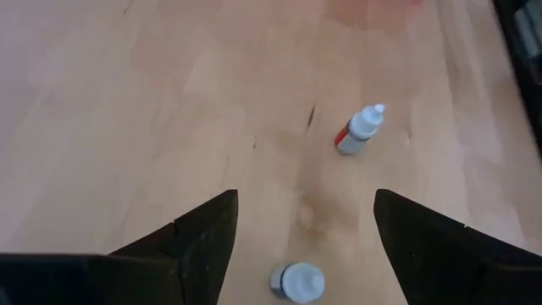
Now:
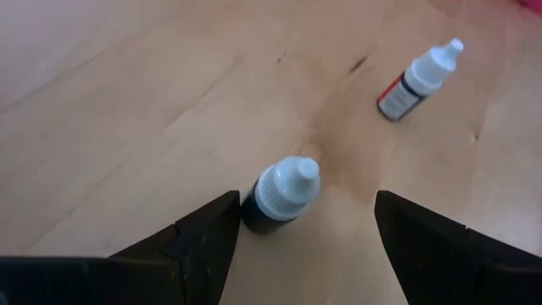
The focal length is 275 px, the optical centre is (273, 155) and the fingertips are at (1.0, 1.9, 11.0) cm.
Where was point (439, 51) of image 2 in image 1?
[367, 113]
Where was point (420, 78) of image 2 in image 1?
[362, 131]
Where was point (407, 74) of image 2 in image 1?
[352, 129]
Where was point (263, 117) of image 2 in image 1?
[264, 201]
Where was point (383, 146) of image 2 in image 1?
[350, 180]
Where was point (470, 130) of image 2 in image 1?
[404, 131]
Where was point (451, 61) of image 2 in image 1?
[378, 118]
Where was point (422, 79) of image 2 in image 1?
[363, 131]
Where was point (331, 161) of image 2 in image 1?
[321, 211]
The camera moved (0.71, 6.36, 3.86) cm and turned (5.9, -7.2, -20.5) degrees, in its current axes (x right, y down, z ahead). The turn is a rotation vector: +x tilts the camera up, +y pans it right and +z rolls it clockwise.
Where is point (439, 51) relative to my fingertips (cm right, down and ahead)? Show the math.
In image 1: (367, 113)
Lens distortion: small
With the camera's turn undone = (367, 113) rotated by (-5.9, 7.2, 20.5) degrees = (411, 183)
Shift in y = 183 - 51 = 132 px
Pixels from centre = 183 - 155 = 28 px
Depth = (focal length * move down - pixels from centre * move ahead) / shift = (275 * 6.36 - 28 * 3.86) / 132 = (1749 - 108.08) / 132 = 1640.92 / 132 = 12.4 cm
Right of the camera = (x - centre x) * depth / focal length = (439 - 273) * 12.4 / 275 = 7.5 cm
Down from the camera = (y - centre y) * depth / focal length = (51 - 155) * 12.4 / 275 = -4.7 cm
Offset = (right, down, depth) - fingertips = (7.5, -4.7, 12.4) - (1.0, 1.9, 11.0) = (6.5, -6.6, 1.4) cm
Would the fingertips close on that exact spot? no
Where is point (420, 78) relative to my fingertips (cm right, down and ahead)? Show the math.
In image 1: (362, 131)
Lens distortion: small
With the camera's turn undone = (362, 131) rotated by (-5.9, 7.2, 20.5) degrees = (399, 199)
Shift in y = 199 - 78 = 121 px
Pixels from centre = 199 - 155 = 44 px
Depth = (focal length * move down - pixels from centre * move ahead) / shift = (275 * 6.36 - 44 * 3.86) / 121 = (1749 - 169.84) / 121 = 1579.16 / 121 = 13.1 cm
Right of the camera = (x - centre x) * depth / focal length = (420 - 273) * 13.1 / 275 = 7.0 cm
Down from the camera = (y - centre y) * depth / focal length = (78 - 155) * 13.1 / 275 = -3.7 cm
Offset = (right, down, depth) - fingertips = (7.0, -3.7, 13.1) - (1.0, 1.9, 11.0) = (6.0, -5.6, 2.1) cm
Would the fingertips close on that exact spot? no
